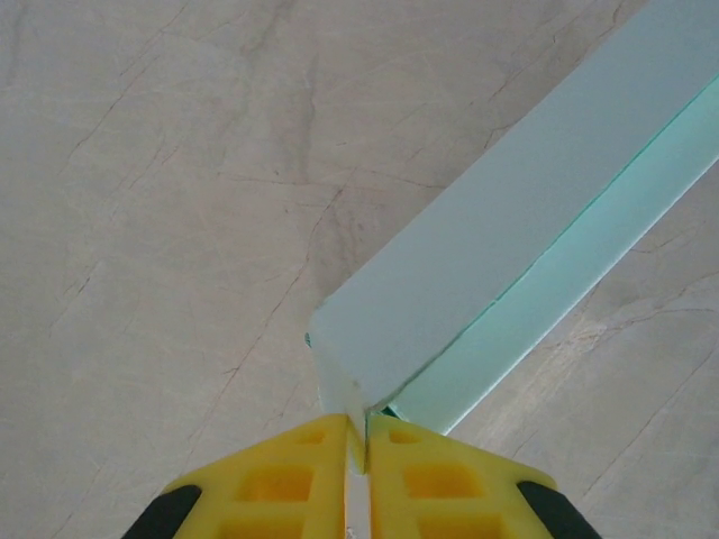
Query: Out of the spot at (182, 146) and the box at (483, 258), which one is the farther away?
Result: The spot at (182, 146).
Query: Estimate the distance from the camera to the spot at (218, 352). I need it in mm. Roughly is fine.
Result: 203 millimetres.
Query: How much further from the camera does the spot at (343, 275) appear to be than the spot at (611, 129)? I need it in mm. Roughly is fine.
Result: 104 millimetres.
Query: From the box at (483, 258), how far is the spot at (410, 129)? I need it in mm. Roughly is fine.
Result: 137 millimetres.
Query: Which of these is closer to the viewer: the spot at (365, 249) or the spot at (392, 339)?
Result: The spot at (392, 339).
